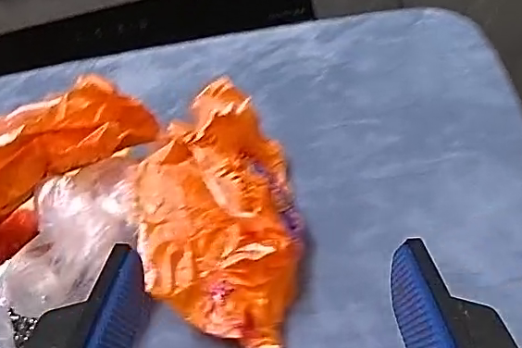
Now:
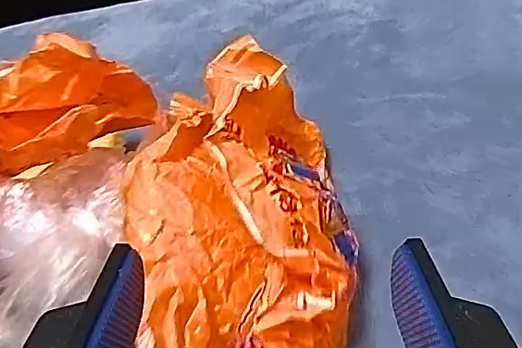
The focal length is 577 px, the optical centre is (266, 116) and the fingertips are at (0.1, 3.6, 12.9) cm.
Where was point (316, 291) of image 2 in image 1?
[264, 243]
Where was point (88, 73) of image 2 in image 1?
[111, 103]
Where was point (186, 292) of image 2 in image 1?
[177, 245]
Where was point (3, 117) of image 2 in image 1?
[52, 132]
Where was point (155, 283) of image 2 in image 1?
[156, 238]
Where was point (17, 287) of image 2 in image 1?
[61, 244]
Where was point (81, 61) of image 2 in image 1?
[107, 95]
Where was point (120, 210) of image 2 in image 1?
[134, 195]
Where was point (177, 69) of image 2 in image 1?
[176, 105]
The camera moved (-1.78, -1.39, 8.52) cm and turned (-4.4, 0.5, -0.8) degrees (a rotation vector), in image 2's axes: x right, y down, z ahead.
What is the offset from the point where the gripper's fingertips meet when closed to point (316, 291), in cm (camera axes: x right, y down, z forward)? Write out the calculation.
Match in image 1: (264, 243)
Lens distortion: small
Without the rotation = (264, 243) rotated by (4.4, -0.5, 0.8) degrees = (258, 197)
Shift in y = 197 - 291 = -94 px
Pixels from centre = 197 - 116 = 81 px
Depth = (focal length * move down - pixels from centre * move ahead) / shift = (577 * (-1.39) - 81 * 8.52) / (-94) = (-802.03 - 690.12) / (-94) = -1492.15 / (-94) = 15.9 cm
Right of the camera ~ 1.4 cm
Down from the camera ~ 5.0 cm
From the fingertips = (right, down, depth) - fingertips = (1.4, 5.0, 15.9) - (0.1, 3.6, 12.9) = (1.3, 1.4, 3.0) cm
Between the fingers? no
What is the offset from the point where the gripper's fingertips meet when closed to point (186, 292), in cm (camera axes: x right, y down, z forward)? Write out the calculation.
Match in image 1: (177, 245)
Lens distortion: small
Without the rotation = (177, 245) rotated by (4.4, -0.5, 0.8) degrees = (172, 198)
Shift in y = 198 - 292 = -94 px
Pixels from centre = 198 - 116 = 82 px
Depth = (focal length * move down - pixels from centre * move ahead) / shift = (577 * (-1.39) - 82 * 8.52) / (-94) = (-802.03 - 698.64) / (-94) = -1500.67 / (-94) = 16.0 cm
Right of the camera ~ -2.3 cm
Down from the camera ~ 5.1 cm
From the fingertips = (right, down, depth) - fingertips = (-2.3, 5.1, 16.0) - (0.1, 3.6, 12.9) = (-2.4, 1.5, 3.1) cm
Between the fingers? no
